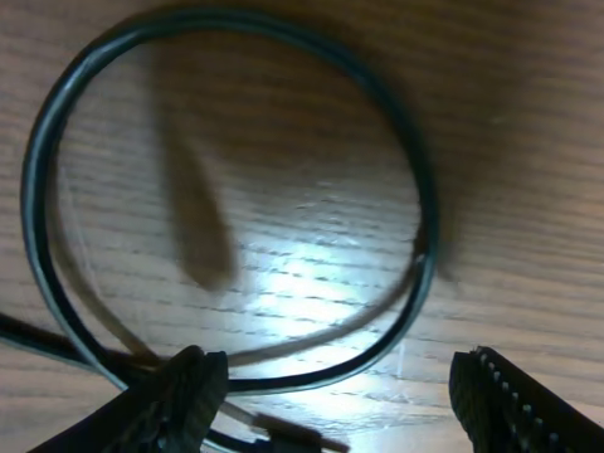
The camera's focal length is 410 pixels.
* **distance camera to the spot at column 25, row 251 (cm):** 10.7
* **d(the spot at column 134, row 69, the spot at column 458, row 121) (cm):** 7.5
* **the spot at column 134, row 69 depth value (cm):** 9.2
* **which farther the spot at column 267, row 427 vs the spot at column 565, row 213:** spot at column 267, row 427
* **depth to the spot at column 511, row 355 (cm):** 12.4
